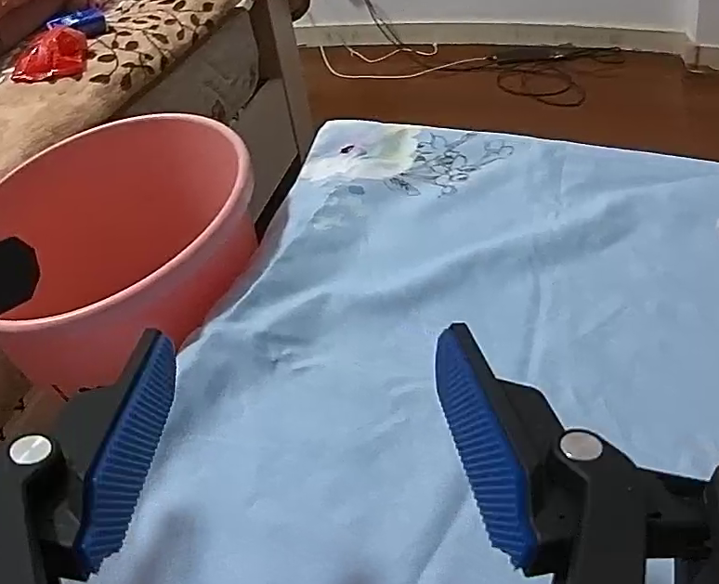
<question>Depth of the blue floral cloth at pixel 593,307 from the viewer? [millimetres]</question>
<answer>278 millimetres</answer>
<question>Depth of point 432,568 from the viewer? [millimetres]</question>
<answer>202 millimetres</answer>
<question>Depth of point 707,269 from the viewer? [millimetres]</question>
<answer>279 millimetres</answer>
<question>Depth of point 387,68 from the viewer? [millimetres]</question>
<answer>1608 millimetres</answer>
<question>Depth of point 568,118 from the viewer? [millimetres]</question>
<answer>1312 millimetres</answer>
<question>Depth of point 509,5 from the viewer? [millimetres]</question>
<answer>1542 millimetres</answer>
